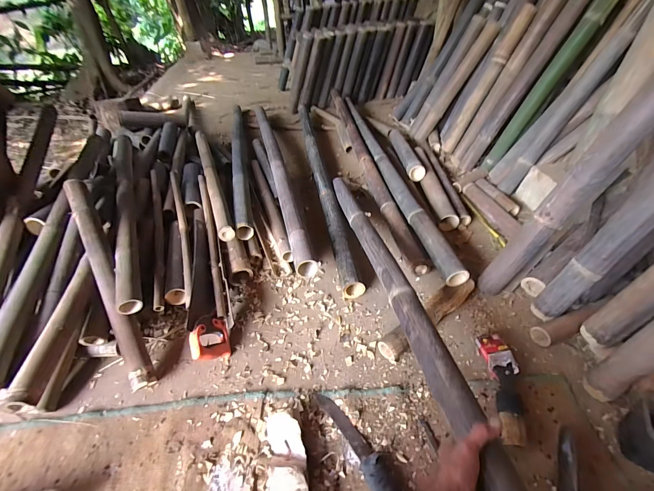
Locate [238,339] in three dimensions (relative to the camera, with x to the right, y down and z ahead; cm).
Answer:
(-24.5, 26.0, 84.9)

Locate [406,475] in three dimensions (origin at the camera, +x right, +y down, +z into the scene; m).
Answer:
(0.159, 0.459, 0.614)

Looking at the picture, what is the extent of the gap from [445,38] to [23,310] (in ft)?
7.144

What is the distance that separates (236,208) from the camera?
1.099m

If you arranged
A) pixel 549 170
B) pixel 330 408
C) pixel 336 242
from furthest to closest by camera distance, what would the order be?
1. pixel 549 170
2. pixel 336 242
3. pixel 330 408

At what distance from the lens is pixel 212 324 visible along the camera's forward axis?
0.817m

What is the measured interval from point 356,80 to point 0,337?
2199mm

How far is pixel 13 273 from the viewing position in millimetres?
830

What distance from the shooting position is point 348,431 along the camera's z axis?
0.674 metres

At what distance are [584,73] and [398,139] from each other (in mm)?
744

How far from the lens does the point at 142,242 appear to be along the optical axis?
3.091ft

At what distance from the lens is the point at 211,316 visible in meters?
0.822

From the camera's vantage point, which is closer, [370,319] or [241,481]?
[241,481]

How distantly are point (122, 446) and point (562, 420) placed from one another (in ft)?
3.124

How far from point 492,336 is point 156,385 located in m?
0.862

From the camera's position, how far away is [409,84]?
220.8 cm

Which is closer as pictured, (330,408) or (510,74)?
(330,408)

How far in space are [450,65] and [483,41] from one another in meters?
0.176

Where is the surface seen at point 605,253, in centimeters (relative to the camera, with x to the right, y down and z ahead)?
(64.7, 1.9, 71.4)

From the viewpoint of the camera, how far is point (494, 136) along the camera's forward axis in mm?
1368

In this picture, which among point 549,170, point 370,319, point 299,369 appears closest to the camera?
point 299,369

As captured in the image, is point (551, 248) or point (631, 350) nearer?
point (631, 350)

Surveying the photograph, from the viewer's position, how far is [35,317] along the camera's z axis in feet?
2.514
